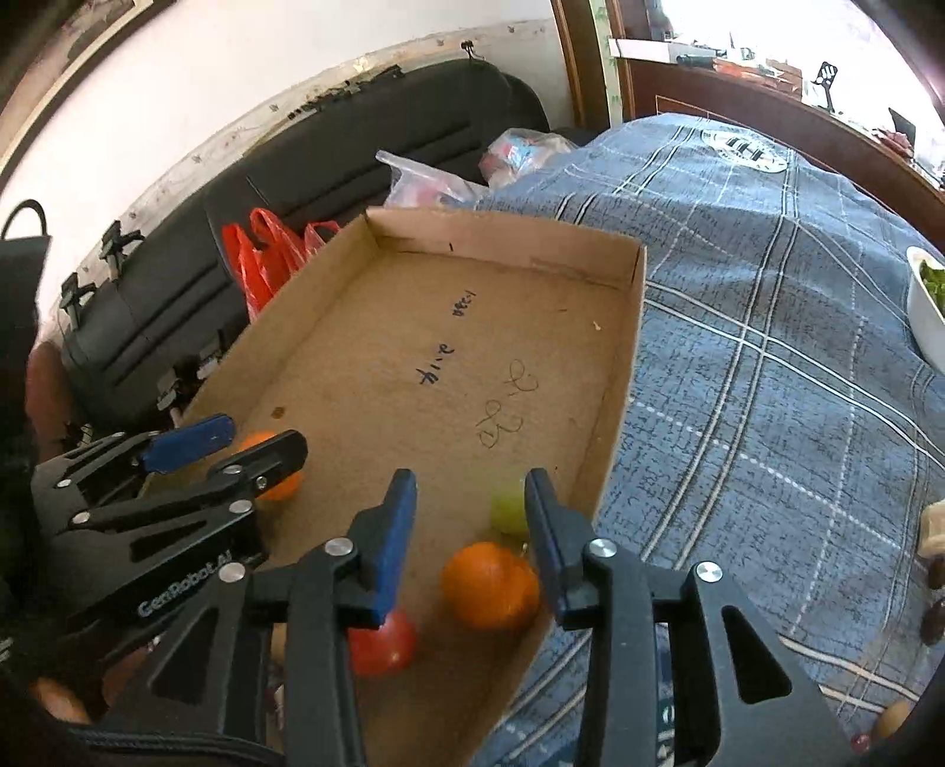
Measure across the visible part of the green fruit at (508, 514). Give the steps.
Actual size ≈ 2.0 cm
Endpoints: (506, 486), (510, 535)
Apparent size = √((510 − 506)² + (535 − 486)²) = 49 px
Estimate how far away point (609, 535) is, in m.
0.132
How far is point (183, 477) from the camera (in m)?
0.160
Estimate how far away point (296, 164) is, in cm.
74.4
